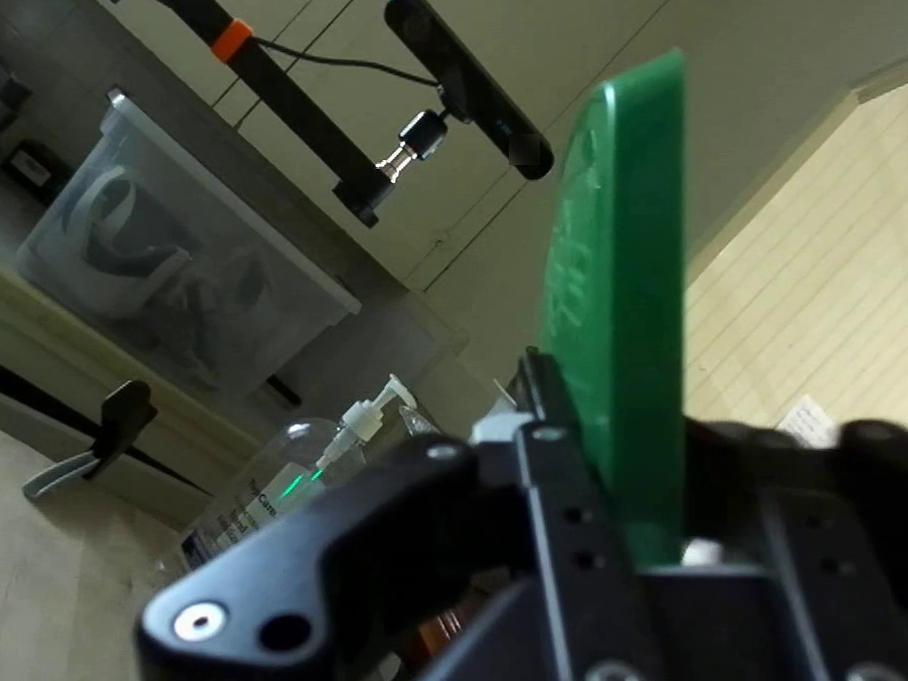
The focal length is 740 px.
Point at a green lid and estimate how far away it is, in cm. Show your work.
Pixel: (615, 262)
Endpoints: (611, 500), (613, 78)
Span in pixels = √((613 - 611)² + (500 - 78)²) = 422 px
Physical span ≈ 6.9 cm
Depth = focal length · physical span / span in pixels = 740 · 6.9 / 422 = 12.1 cm
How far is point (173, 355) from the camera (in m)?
1.061
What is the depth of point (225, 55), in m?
0.519
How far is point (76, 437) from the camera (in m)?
0.933
